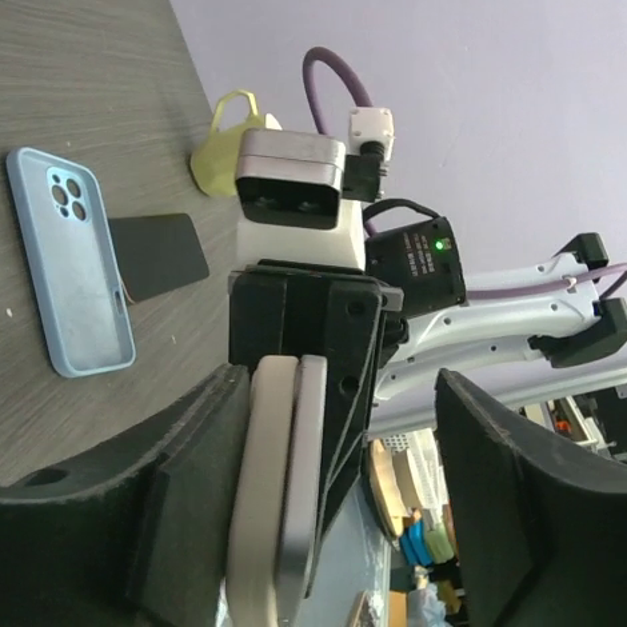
Input: In this picture, how far from the camera is the dark phone?
a) 167 centimetres
b) 92 centimetres
c) 303 centimetres
d) 51 centimetres
Output: d) 51 centimetres
Input: How far past the fingertips, in the pointing direction, is the light blue case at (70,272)?
a) 10 centimetres
b) 19 centimetres
Output: b) 19 centimetres
Input: In which direction and by how much should the end effector translate sideways to align with the dark phone?
a) left: 18 centimetres
b) right: 18 centimetres
Output: a) left: 18 centimetres
Input: The light blue case right of the gripper?
a) No
b) Yes
Output: a) No
